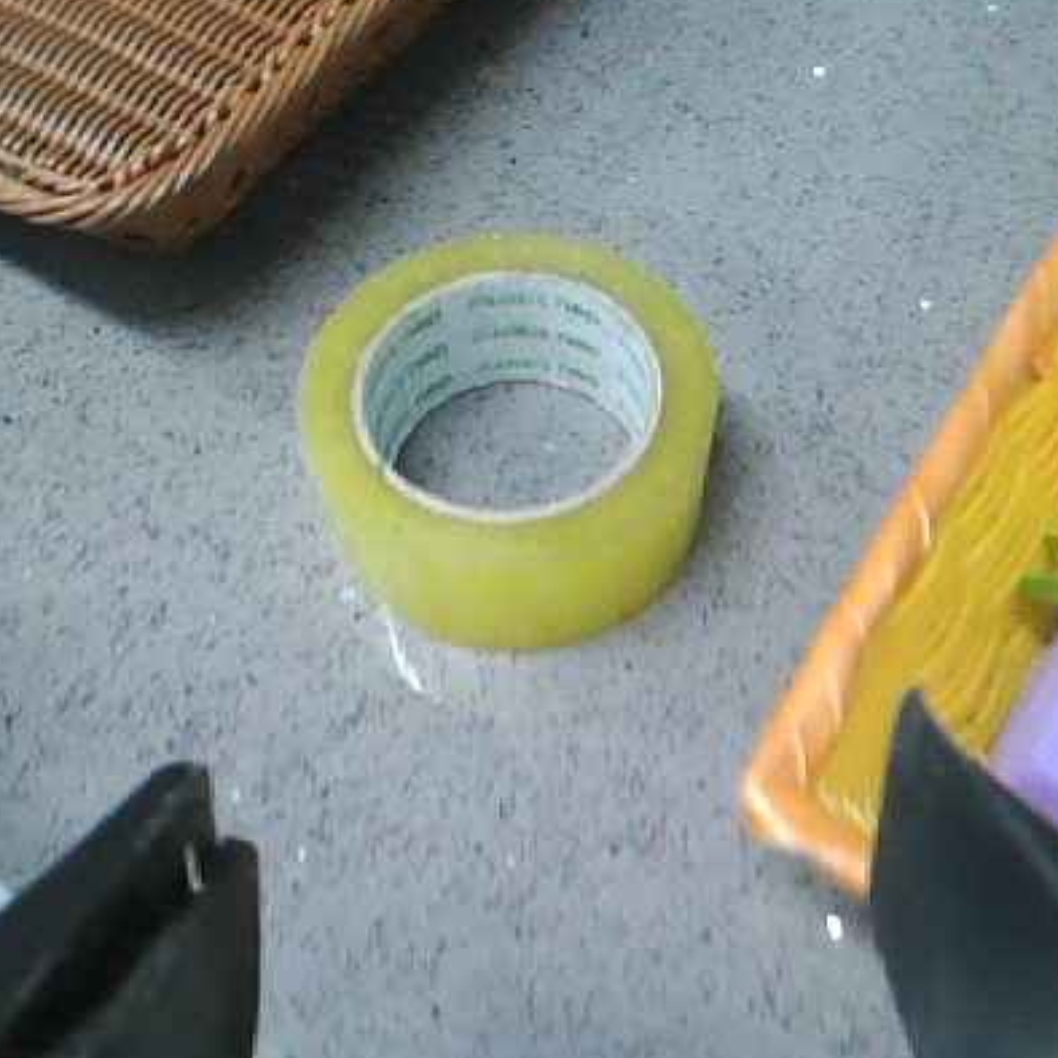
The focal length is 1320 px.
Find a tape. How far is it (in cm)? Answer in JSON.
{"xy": [468, 315], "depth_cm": 37.9}
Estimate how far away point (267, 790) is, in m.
0.341
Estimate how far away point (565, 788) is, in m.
0.339
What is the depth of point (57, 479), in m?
0.395
